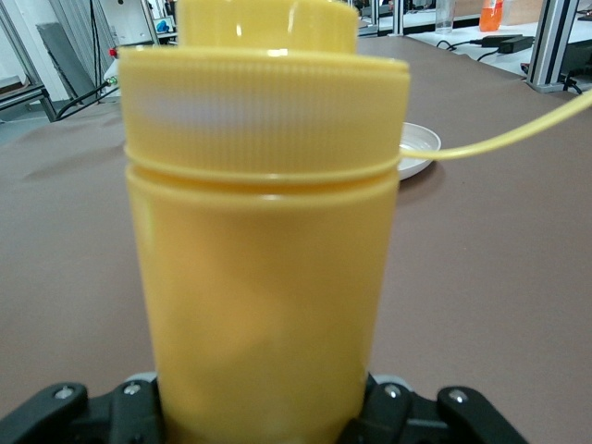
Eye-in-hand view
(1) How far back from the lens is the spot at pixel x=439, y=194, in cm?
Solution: 38.6 cm.
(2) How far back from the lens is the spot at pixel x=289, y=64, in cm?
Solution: 6.0 cm.
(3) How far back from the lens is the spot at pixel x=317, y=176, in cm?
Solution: 6.9 cm.
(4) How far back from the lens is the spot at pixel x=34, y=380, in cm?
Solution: 24.8 cm.
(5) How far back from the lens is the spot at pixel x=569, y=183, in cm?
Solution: 37.2 cm.
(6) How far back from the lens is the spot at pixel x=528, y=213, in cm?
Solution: 33.7 cm.
